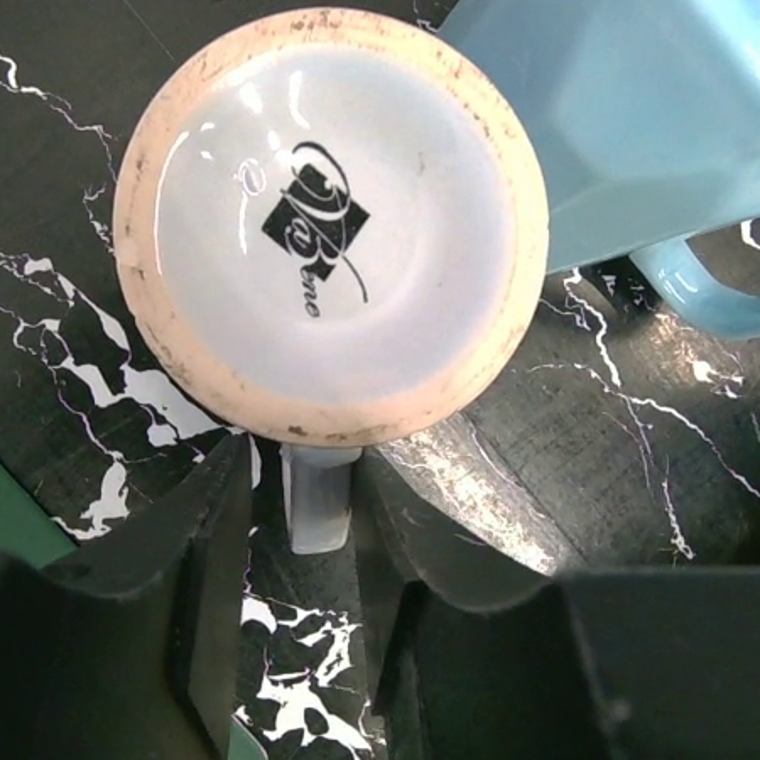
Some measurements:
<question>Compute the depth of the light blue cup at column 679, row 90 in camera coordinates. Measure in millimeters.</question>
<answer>Around 98 mm</answer>
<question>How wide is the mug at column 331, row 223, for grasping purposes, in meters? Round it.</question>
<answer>Around 0.07 m</answer>
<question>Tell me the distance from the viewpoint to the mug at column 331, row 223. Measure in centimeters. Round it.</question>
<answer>Around 11 cm</answer>
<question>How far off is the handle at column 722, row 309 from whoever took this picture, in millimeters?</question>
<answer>Around 182 mm</answer>
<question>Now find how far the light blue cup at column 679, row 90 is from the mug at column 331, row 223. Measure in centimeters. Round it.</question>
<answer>Around 6 cm</answer>
